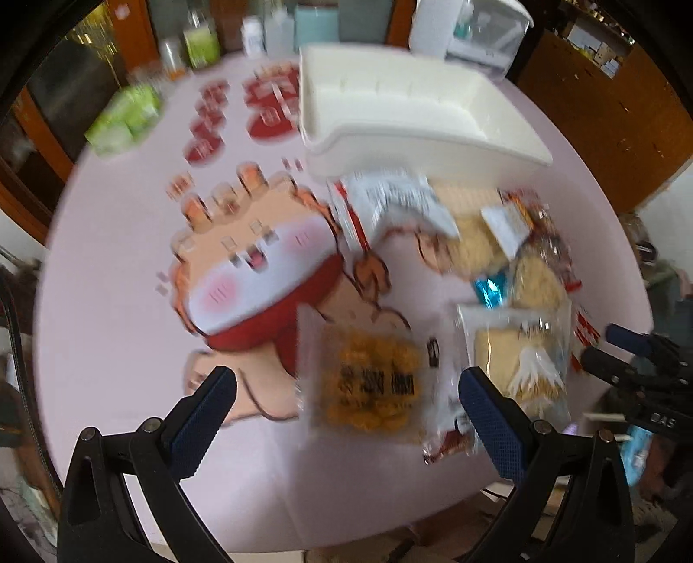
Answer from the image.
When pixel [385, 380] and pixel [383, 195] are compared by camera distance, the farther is pixel [383, 195].
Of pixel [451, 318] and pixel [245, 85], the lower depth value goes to pixel [451, 318].
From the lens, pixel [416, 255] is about 10.0 inches away.
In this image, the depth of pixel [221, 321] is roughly 8.5 inches.
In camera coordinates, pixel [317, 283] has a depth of 9.3 inches.
